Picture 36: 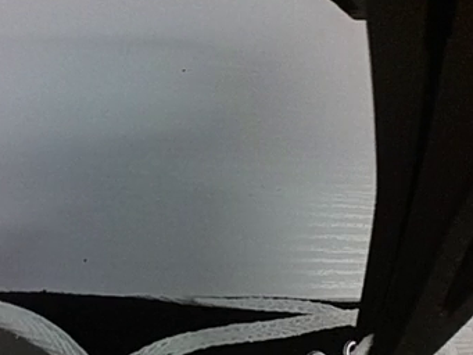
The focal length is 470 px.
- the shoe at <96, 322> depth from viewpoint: 11.2 centimetres
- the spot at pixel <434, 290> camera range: 8.4 centimetres
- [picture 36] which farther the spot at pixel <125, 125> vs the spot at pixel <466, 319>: The spot at pixel <125, 125>
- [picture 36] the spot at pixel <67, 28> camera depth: 26.7 centimetres
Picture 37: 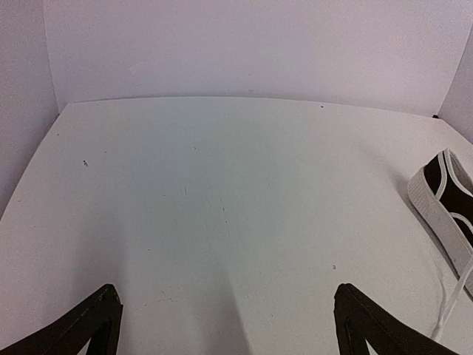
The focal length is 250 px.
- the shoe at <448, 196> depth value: 23.3 centimetres
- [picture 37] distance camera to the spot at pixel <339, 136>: 40.8 centimetres
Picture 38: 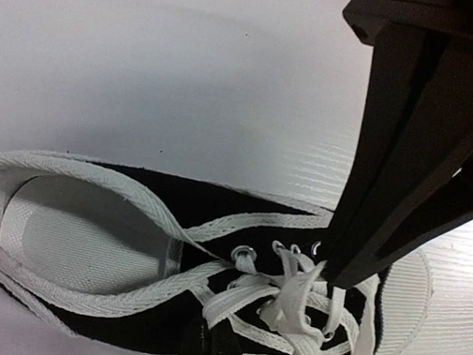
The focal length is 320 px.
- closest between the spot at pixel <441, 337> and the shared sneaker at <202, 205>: The shared sneaker at <202, 205>
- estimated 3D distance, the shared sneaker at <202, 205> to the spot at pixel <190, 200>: 0.5 centimetres
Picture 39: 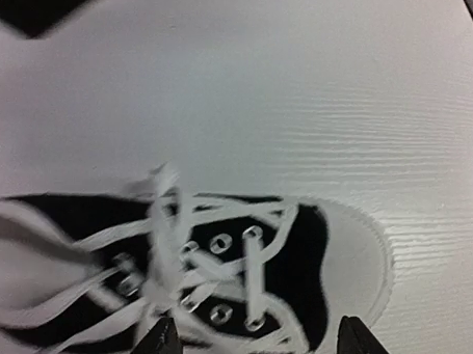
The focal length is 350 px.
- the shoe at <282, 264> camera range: 16.4 centimetres
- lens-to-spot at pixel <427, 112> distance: 25.4 centimetres
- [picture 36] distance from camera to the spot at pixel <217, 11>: 29.5 centimetres
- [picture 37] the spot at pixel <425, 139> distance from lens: 47.5 centimetres
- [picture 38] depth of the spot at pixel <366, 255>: 8.7 centimetres
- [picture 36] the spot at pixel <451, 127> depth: 7.8 centimetres
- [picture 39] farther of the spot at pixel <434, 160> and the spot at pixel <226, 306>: The spot at pixel <434, 160>
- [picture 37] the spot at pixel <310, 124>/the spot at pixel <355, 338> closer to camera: The spot at pixel <355, 338>
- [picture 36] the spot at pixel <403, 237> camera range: 8.7 centimetres
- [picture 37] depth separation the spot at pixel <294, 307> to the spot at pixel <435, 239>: 6.4 centimetres
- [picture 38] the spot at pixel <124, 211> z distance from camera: 13.3 centimetres
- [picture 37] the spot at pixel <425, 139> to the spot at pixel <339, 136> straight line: 28.6 centimetres
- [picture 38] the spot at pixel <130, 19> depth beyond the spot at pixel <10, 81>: 4.1 centimetres
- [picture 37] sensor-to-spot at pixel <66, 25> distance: 31.3 centimetres
